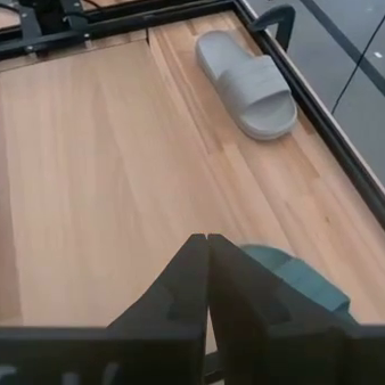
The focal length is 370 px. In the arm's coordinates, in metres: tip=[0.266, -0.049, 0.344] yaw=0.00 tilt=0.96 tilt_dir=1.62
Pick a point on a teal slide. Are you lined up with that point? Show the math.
Teal slide: at (298, 276)
Spot straight below the gripper: (205, 381)
Error right in the image ≈ 0.110 m
Error up in the image ≈ 0.101 m
Image right, in the arm's axes = (cos(yaw), sin(yaw)) = (cos(0.00), sin(0.00)) = (1.000, 0.000)
Image up, in the arm's axes = (-sin(yaw), cos(yaw)) = (0.000, 1.000)
Move = error right · image right + error up · image up = 0.110 · (1.000, 0.000) + 0.101 · (0.000, 1.000) = (0.110, 0.101) m
Target = tip + move = (0.266, -0.049) + (0.110, 0.101) = (0.376, 0.052) m
Length of the move = √(0.110² + 0.101²) = 0.149 m
Lined up (within 0.02 m)? 0.149 ≥ 0.02, so no
